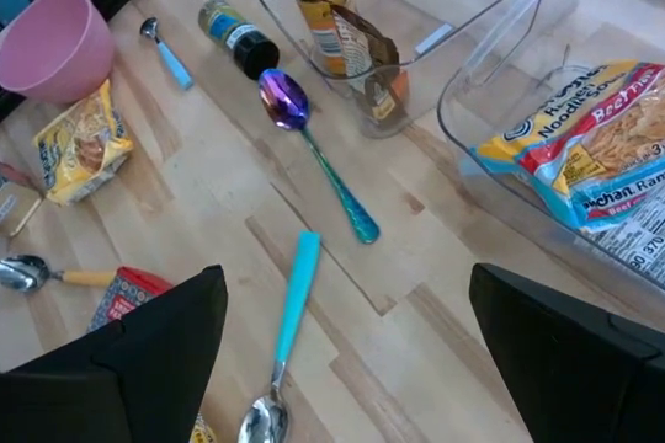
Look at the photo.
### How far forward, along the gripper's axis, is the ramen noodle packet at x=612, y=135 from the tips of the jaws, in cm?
15.3 cm

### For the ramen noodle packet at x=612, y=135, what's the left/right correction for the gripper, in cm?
17.0 cm to the right

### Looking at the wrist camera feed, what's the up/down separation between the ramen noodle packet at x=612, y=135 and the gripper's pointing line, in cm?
1.7 cm up

